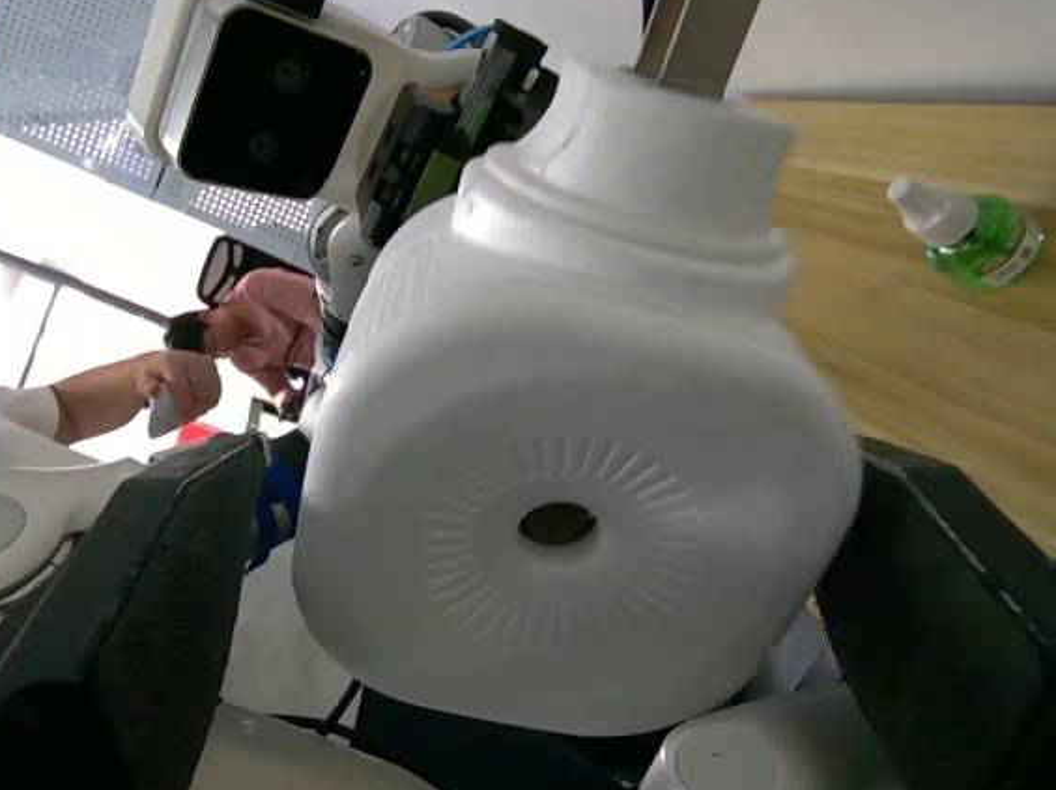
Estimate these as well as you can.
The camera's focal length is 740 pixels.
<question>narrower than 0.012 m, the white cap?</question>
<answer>no</answer>
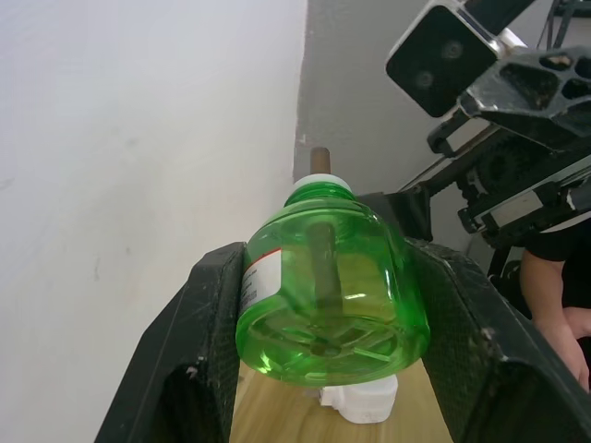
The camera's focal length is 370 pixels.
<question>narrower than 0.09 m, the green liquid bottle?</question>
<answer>yes</answer>
